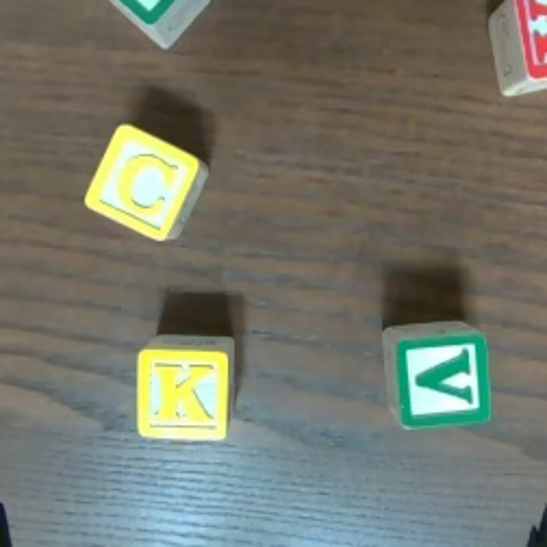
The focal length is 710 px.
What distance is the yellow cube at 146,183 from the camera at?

0.229 metres

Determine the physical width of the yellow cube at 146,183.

0.033 metres

